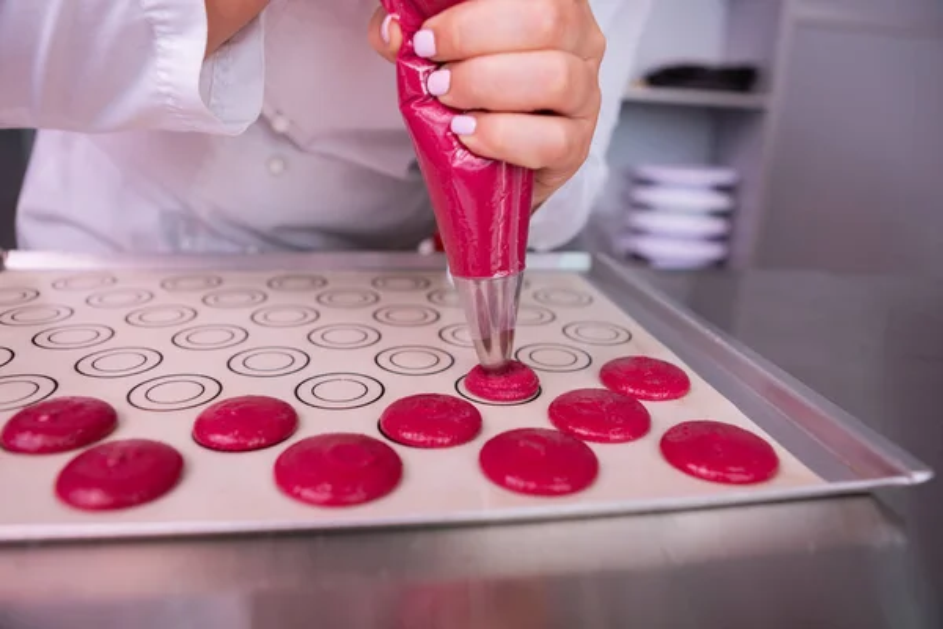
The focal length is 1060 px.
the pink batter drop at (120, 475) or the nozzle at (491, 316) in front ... The pink batter drop.
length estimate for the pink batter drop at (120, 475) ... 45 millimetres.
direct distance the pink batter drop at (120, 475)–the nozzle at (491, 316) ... 157 millimetres.
